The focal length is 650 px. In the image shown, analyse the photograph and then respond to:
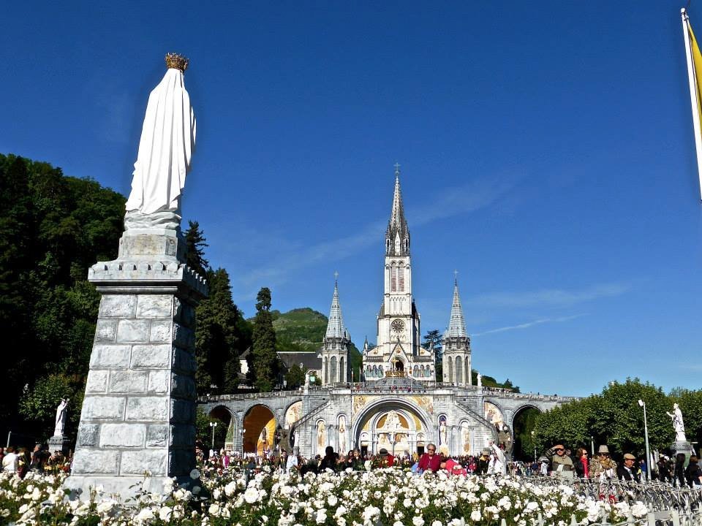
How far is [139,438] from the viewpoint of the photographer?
6.34 m

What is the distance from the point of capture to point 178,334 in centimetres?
680

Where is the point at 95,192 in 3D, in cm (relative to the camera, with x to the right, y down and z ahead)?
(-2000, -552, 5069)

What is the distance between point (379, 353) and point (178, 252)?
6675cm

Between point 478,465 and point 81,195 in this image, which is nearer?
point 478,465

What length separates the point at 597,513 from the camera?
5555 millimetres

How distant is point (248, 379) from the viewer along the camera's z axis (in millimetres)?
64938

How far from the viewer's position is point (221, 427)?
162 ft

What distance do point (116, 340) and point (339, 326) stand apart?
65576mm

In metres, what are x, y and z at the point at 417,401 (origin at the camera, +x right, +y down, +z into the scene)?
(5.23, 10.95, 51.19)

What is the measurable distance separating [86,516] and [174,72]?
516cm

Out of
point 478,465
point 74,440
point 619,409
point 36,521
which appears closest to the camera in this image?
point 36,521

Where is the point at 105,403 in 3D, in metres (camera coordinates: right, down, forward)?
(-2.45, 1.41, 6.48)

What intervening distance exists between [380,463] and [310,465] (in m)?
3.13

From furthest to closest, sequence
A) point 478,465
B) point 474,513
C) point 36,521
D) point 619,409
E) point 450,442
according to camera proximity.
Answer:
point 450,442
point 619,409
point 478,465
point 474,513
point 36,521

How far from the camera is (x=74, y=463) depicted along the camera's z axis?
20.7 ft

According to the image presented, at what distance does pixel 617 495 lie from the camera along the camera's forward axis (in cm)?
956

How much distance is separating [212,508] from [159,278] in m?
2.83

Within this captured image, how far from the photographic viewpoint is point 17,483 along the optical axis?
603 cm

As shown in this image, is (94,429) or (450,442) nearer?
(94,429)

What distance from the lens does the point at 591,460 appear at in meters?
15.5

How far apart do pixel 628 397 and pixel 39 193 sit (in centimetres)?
4004

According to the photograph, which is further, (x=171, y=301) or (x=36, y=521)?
(x=171, y=301)
